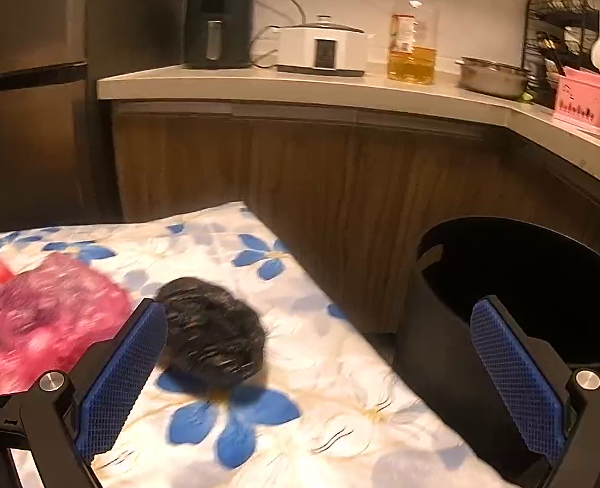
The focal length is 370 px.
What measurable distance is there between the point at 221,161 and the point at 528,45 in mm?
1209

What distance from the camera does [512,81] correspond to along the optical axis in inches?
37.25

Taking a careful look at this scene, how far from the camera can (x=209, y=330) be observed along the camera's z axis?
228mm

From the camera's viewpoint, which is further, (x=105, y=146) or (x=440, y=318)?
(x=105, y=146)

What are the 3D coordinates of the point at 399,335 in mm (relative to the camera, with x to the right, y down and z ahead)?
(87, 83, 314)

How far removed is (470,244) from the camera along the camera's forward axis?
36.5cm

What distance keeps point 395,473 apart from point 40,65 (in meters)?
0.925

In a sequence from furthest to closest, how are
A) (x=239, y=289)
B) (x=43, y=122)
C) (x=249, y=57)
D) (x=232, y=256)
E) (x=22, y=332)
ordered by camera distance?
(x=249, y=57) > (x=43, y=122) > (x=232, y=256) > (x=239, y=289) > (x=22, y=332)

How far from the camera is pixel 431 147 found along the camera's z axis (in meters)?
0.782

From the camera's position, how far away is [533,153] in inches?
25.14

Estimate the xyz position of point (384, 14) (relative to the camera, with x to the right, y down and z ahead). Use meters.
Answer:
(0.292, -0.798, 1.085)

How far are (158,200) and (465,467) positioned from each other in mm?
878

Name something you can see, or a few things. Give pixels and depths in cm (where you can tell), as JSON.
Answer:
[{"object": "floral cloth", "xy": [322, 437], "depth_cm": 21.7}, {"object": "pink bag", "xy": [53, 319], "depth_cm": 19.9}, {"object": "tall fridge", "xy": [12, 50]}, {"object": "bin", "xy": [440, 319], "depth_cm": 23.2}, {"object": "crumpled black bag", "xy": [213, 330], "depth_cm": 22.9}]

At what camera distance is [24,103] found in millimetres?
645

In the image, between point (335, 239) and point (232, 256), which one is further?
point (335, 239)

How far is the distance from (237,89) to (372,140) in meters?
0.317

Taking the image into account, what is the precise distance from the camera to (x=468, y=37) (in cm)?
109.6

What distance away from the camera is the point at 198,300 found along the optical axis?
0.247m
